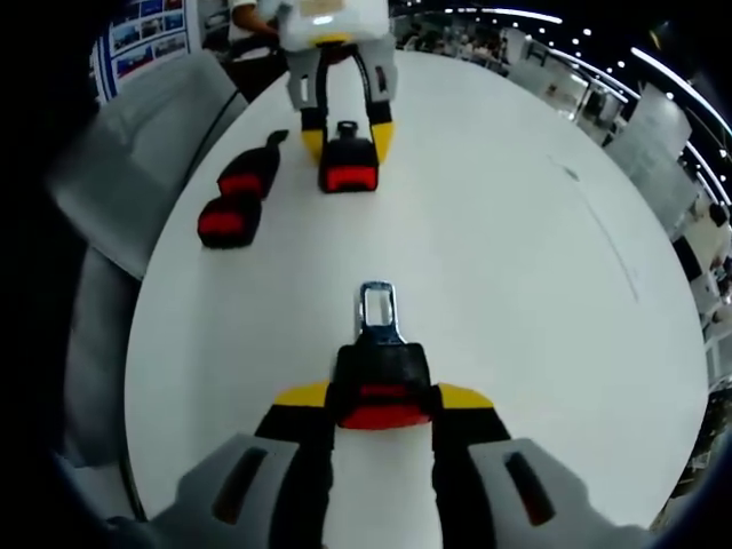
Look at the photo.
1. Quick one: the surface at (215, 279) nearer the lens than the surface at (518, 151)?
yes
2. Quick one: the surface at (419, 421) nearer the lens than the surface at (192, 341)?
yes
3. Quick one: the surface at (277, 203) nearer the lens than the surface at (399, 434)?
no
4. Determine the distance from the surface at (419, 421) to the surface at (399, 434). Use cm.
~2.3 centimetres
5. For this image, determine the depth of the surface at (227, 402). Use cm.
~12.0 centimetres
